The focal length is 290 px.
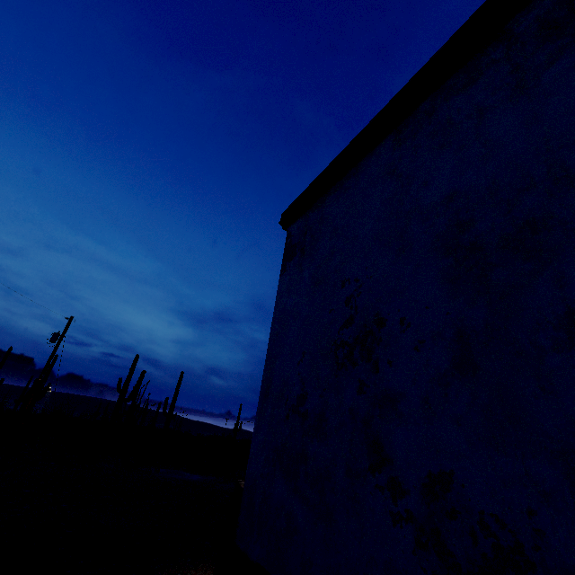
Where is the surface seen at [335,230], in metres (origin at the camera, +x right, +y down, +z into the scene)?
(0.44, -0.53, 2.65)

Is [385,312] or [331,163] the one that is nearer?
[385,312]

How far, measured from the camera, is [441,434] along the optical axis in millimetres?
1240

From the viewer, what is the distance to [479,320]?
4.18ft

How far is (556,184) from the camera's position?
1.20 m

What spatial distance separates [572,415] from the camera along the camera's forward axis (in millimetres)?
923

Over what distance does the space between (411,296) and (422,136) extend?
124cm

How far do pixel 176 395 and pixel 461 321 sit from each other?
47.3 meters

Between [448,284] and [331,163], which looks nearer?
[448,284]

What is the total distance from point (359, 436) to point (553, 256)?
1241mm

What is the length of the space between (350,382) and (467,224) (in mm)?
1116

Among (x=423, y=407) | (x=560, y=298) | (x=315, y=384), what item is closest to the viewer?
(x=560, y=298)

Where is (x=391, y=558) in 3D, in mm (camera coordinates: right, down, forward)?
(446, 1165, 1236)

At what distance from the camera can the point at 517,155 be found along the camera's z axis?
1.39 meters

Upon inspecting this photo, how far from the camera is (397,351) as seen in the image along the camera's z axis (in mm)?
1588

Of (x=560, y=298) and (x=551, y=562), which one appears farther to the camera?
(x=560, y=298)

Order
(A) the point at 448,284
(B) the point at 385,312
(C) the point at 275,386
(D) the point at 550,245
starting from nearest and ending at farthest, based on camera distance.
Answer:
(D) the point at 550,245
(A) the point at 448,284
(B) the point at 385,312
(C) the point at 275,386

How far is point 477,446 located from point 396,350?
0.57 metres

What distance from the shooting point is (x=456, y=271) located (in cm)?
145

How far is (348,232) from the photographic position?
2.46m

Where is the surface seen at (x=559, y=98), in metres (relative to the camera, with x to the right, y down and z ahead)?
(1.25, -0.87, 1.32)

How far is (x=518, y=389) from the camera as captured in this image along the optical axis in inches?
42.0

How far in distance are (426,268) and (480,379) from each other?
2.15 ft
